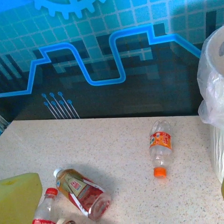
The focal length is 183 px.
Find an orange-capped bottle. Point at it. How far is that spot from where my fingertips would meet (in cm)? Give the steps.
Where the fingertips would meet: at (130, 181), depth ≈ 9.3 cm
Orange-capped bottle: at (160, 148), depth ≈ 46.5 cm
Ahead = object depth - fingertip depth = 46.5 - 9.3 = 37.2 cm
Right of the fingertips ≈ 8.1 cm
Down from the fingertips ≈ 5.4 cm
Straight-line distance = √(ahead² + right² + down²) = √(37.2² + 8.1² + 5.4²) = 38.5 cm
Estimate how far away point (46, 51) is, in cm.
53.1
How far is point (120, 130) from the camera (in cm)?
61.6
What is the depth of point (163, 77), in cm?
51.5
